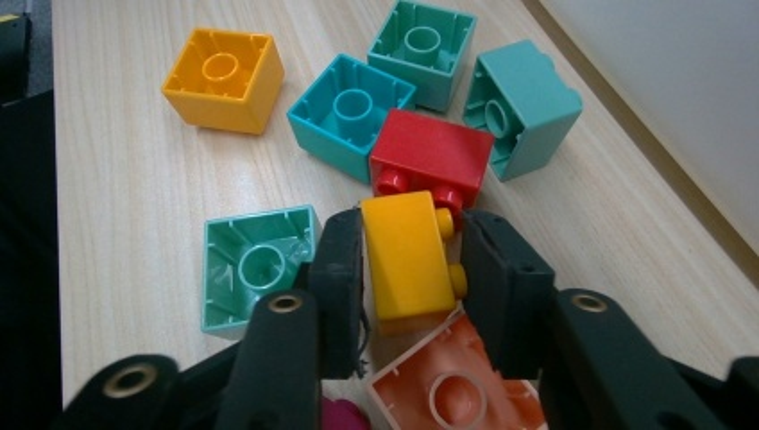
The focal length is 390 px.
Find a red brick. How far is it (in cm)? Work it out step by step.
Pixel: (432, 154)
Edges: (378, 140), (479, 184)
Size in the image = √((479 - 378)² + (184 - 140)²) = 110 px
Actual size ≈ 3.1 cm
Depth = focal length × actual size / size in the image = 390 × 3.1 / 110 = 11.0 cm
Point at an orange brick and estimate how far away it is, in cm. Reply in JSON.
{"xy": [222, 79], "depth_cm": 13.7}
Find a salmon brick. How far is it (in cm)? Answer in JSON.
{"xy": [453, 391], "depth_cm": 9.1}
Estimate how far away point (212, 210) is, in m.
0.139
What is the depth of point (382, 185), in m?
0.110
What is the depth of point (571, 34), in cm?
15.1
